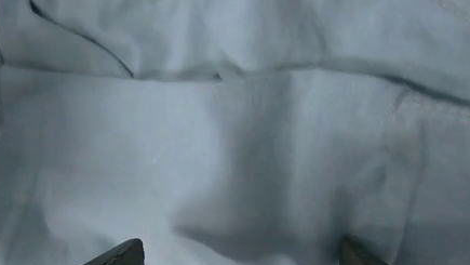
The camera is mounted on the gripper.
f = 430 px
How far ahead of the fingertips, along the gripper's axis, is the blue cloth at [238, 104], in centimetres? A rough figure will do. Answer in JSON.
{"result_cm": 3}
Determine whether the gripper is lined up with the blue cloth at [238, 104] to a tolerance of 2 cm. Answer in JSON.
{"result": false}
